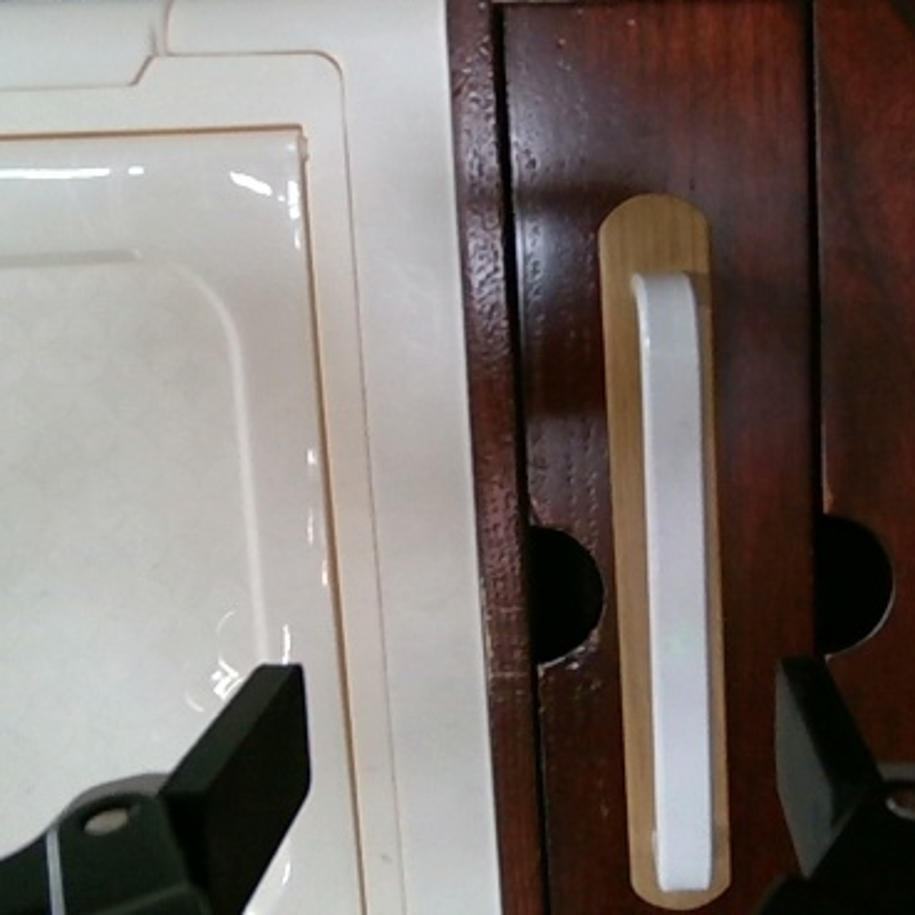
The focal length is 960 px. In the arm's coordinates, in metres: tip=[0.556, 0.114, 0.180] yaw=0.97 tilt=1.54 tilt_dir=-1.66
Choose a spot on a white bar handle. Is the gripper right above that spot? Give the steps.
White bar handle: pixel (670, 308)
Where the gripper would land: right of the picture
Error right in the picture ≈ -0.084 m
Error up in the picture ≈ 0.006 m
Picture right, in the arm's axes = (cos(yaw), sin(yaw)) = (cos(0.97), sin(0.97)) = (0.565, 0.825)
Picture up, in the arm's axes = (-sin(yaw), cos(yaw)) = (-0.825, 0.565)
Move = error right × picture right + error up × picture up = -0.084 × (0.565, 0.825) + 0.006 × (-0.825, 0.565) = (-0.052, -0.066) m
Target = tip + move = (0.556, 0.114) + (-0.052, -0.066) = (0.504, 0.048) m
Distance to move = √((-0.052)² + (-0.066)²) = 0.084 m
Lined up (within 0.02 m)? 0.084 ≥ 0.02, so no
